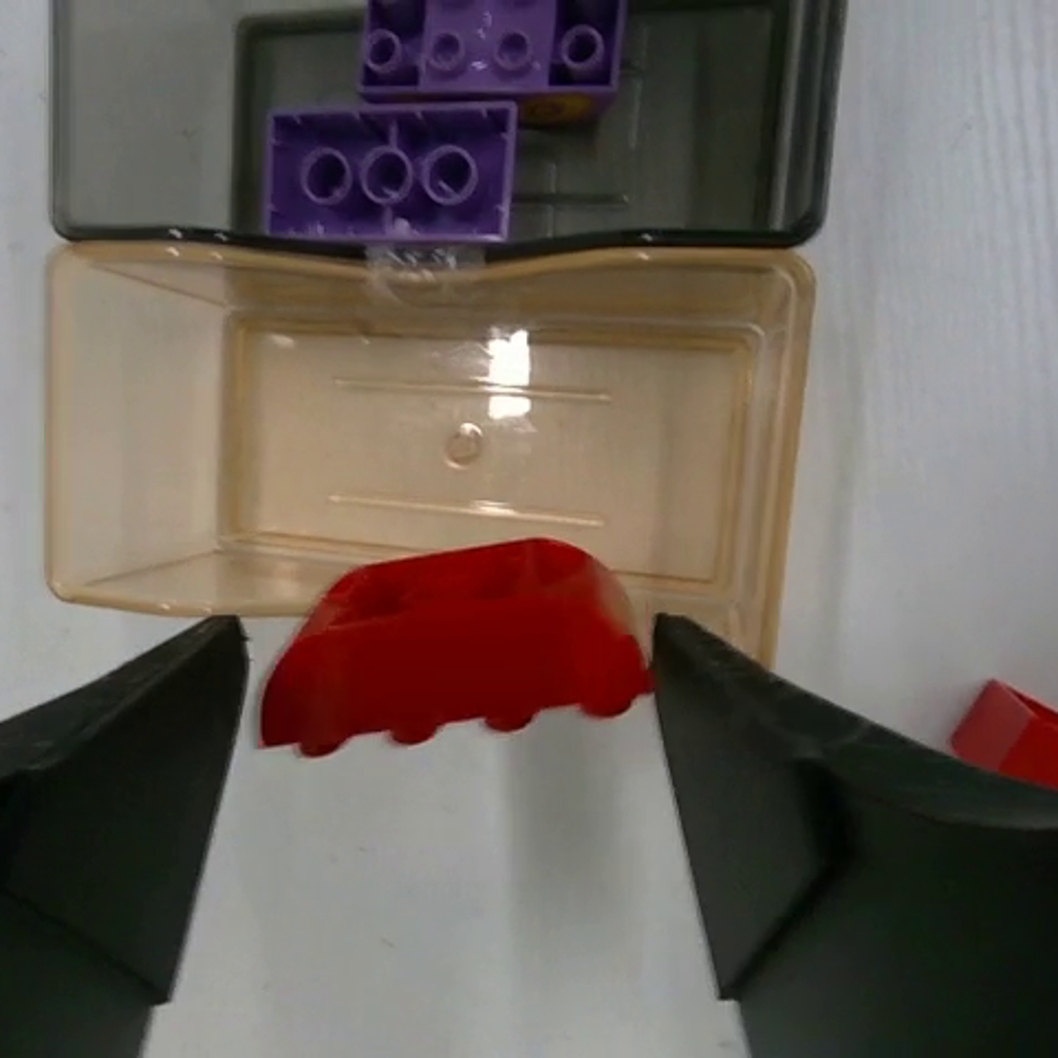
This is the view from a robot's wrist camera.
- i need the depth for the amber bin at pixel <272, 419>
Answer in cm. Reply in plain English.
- Seen from the camera, the amber bin at pixel <272, 419> lies at a depth of 24.8 cm.
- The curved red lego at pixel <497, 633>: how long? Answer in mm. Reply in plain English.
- Physically, the curved red lego at pixel <497, 633> is about 56 mm in length.
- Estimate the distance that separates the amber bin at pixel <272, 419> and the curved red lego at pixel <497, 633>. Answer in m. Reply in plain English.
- A straight line from the amber bin at pixel <272, 419> to the curved red lego at pixel <497, 633> would be 0.140 m long.
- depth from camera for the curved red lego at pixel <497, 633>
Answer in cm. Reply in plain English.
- The curved red lego at pixel <497, 633> is at a depth of 13.2 cm.
